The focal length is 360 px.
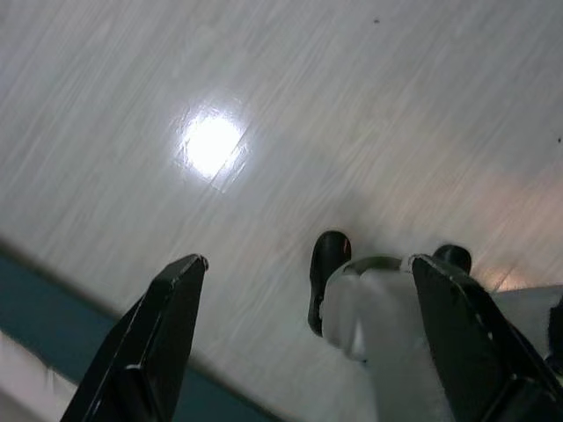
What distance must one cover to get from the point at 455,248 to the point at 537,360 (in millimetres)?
595

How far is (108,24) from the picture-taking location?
612 millimetres

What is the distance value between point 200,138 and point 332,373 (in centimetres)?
48.0

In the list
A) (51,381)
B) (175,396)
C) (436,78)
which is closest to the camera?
(175,396)

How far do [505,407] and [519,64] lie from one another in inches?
27.05

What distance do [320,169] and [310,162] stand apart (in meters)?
0.021

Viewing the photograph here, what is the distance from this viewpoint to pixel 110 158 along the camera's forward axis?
63.3cm

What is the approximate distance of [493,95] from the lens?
0.598m

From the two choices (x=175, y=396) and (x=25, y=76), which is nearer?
(x=175, y=396)

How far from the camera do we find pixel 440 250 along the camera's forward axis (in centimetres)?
62.0

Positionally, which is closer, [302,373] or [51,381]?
[51,381]

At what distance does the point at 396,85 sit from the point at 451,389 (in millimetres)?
595

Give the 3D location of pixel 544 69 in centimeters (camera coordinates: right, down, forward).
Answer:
(43.2, -23.4, 59.2)

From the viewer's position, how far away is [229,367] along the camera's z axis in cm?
64.9

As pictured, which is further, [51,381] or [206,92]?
[206,92]

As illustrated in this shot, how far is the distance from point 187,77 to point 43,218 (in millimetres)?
362

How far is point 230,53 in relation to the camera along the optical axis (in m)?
0.610

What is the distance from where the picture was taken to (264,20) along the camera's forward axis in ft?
1.974

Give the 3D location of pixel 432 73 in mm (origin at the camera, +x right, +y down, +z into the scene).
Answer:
(248, -229, 599)

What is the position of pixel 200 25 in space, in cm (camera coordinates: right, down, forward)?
(-14.3, -31.4, 60.7)

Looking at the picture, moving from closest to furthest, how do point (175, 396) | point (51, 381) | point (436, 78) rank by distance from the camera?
point (175, 396) < point (51, 381) < point (436, 78)

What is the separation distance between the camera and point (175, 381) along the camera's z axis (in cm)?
8.3

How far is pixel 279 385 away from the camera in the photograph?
0.649 meters
